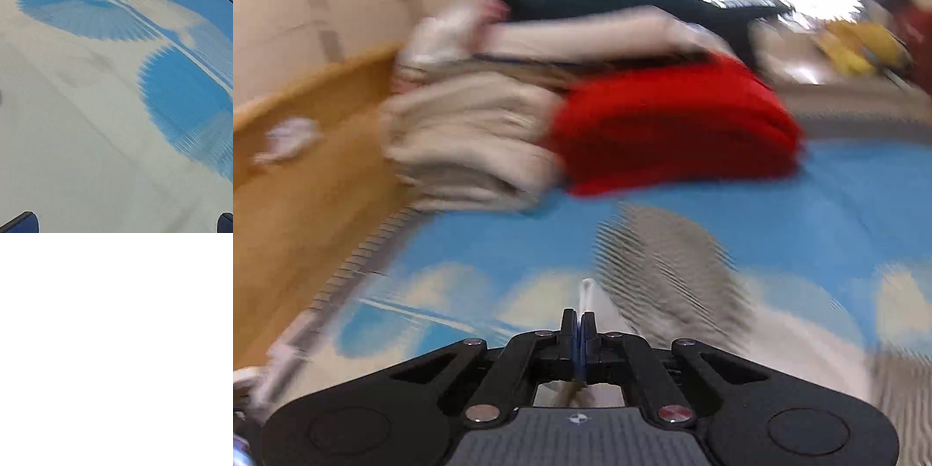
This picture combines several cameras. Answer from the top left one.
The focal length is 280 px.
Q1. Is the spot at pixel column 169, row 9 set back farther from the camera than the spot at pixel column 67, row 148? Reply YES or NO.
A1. YES.

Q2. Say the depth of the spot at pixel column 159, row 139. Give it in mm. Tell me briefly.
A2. Around 295 mm.

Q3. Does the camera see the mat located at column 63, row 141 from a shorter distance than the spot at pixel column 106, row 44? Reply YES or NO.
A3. YES.

